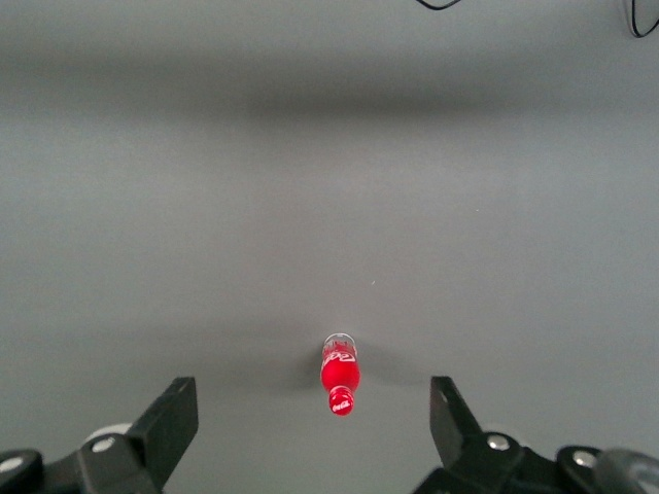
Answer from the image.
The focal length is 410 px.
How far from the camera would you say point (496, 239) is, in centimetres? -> 62.1 centimetres
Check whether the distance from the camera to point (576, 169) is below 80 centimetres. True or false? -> true
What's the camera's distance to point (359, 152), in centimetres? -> 61.1 centimetres
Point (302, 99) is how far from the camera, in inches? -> 23.7 inches
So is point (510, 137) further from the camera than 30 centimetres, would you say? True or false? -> true
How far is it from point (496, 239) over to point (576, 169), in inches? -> 6.0 inches
